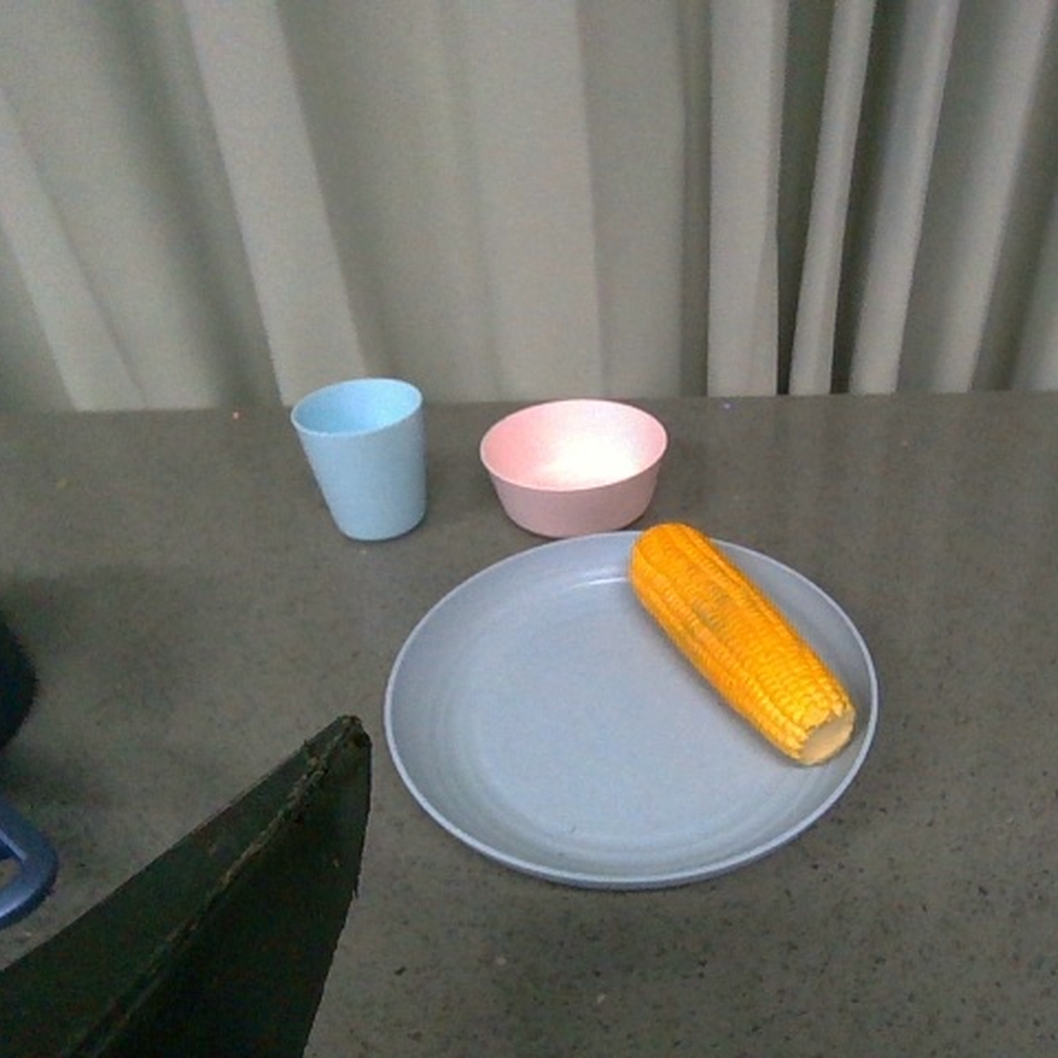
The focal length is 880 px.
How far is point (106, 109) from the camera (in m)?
0.602
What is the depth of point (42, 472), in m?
0.648
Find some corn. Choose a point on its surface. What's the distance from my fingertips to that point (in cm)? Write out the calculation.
Where the fingertips would meet: pixel (726, 736), depth ≈ 10.0 cm
Corn: pixel (724, 622), depth ≈ 41.7 cm
Forward = object depth - fingertip depth = 41.7 - 10.0 = 31.7 cm
Right of the fingertips ≈ 2.4 cm
Down from the fingertips ≈ 1.7 cm
Straight-line distance = √(forward² + right² + down²) = √(31.7² + 2.4² + 1.7²) = 31.8 cm
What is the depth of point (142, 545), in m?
0.564
